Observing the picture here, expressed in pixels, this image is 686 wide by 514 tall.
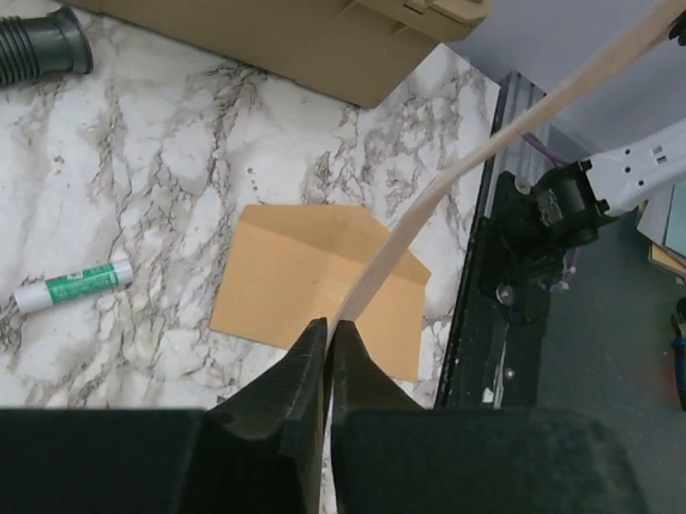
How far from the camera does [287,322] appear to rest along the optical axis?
0.446 m

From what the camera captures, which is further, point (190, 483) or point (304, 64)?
point (304, 64)

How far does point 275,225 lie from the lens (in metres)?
0.475

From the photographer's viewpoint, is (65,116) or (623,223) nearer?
(65,116)

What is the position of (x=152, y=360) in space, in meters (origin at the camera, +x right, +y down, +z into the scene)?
(-0.155, 0.084, 0.383)

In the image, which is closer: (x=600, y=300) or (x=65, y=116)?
(x=65, y=116)

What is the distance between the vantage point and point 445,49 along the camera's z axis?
70.8 centimetres

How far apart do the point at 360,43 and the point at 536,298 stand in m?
0.379

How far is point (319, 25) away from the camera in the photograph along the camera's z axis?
0.456 meters

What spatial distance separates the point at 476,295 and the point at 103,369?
1.318ft

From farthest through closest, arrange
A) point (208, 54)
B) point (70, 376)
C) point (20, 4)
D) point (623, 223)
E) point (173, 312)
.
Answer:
1. point (623, 223)
2. point (208, 54)
3. point (20, 4)
4. point (173, 312)
5. point (70, 376)

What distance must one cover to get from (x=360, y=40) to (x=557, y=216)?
279 millimetres

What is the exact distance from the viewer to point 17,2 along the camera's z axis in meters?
0.435

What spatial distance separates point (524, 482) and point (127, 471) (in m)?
0.026

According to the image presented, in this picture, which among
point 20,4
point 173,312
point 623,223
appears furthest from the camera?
point 623,223

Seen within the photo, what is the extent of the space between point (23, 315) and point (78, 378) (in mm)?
62

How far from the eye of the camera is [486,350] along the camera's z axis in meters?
0.544

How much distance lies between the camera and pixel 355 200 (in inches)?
20.99

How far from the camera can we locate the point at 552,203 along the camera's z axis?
0.515 metres

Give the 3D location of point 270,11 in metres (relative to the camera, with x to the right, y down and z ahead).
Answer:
(-0.067, -0.228, 0.443)

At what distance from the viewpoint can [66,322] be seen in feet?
1.198

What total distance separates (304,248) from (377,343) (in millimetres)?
123

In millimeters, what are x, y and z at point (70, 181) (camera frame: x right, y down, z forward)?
(-231, -64, 403)
